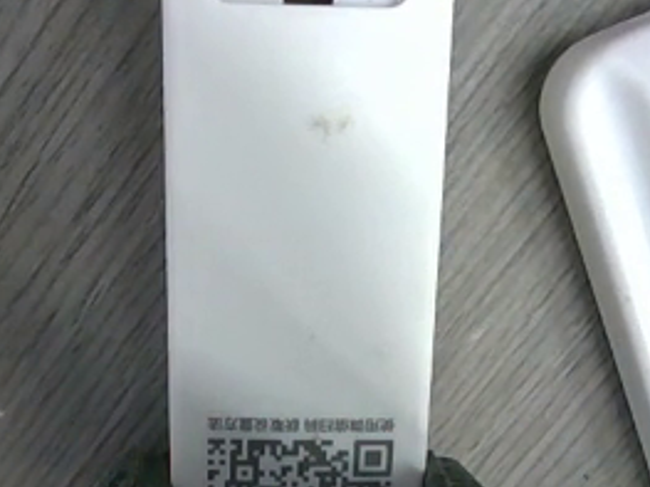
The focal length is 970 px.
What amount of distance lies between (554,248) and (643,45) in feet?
0.113

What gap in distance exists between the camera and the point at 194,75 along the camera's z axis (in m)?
0.119

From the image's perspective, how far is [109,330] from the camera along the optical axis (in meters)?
0.144

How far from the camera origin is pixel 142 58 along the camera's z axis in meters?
0.138

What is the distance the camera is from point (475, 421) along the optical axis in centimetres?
15.6

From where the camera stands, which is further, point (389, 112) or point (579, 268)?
point (579, 268)

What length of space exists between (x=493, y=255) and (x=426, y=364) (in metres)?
0.031

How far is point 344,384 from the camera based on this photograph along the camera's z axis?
0.412ft

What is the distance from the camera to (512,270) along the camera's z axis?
15.2 cm

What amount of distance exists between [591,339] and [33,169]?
9.0cm

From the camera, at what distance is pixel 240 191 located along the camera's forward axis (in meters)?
0.122

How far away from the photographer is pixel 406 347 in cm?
12.5

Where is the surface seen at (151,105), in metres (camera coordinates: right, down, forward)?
(-0.024, -0.019, 0.139)

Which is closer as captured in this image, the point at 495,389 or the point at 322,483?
the point at 322,483

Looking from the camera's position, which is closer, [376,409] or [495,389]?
[376,409]

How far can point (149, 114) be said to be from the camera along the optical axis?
0.139 m

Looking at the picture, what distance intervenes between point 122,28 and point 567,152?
0.064 meters

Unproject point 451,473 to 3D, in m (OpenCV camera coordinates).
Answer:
(0.017, 0.031, 0.127)

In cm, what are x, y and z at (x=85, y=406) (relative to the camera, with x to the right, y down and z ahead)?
(-3.6, 2.5, 14.6)

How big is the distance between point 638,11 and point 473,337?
5.4 centimetres

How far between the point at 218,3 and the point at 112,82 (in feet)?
0.088
